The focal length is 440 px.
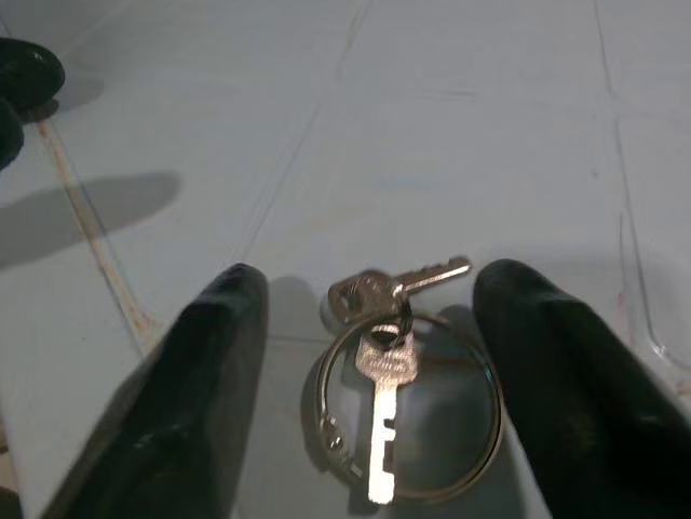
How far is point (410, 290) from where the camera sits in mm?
118

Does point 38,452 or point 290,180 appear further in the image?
point 290,180

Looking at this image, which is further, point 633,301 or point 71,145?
point 71,145

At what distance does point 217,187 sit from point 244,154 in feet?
0.06

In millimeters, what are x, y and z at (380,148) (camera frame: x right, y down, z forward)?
(12, -38, 153)

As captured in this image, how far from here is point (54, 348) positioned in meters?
0.11

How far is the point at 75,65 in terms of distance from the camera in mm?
178

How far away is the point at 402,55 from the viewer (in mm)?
188

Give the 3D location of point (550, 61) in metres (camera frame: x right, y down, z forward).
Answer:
(0.089, -0.085, 0.189)

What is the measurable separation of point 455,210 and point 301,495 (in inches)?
3.51

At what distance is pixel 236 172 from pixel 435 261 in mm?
71

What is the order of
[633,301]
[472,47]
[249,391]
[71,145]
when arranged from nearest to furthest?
[249,391], [633,301], [71,145], [472,47]

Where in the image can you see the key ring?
(416, 406)

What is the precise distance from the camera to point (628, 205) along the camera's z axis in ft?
0.46

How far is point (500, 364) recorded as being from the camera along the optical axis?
3.85 inches

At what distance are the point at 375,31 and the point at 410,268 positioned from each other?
132mm

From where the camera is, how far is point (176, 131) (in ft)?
0.51

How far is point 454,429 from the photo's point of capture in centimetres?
9.9
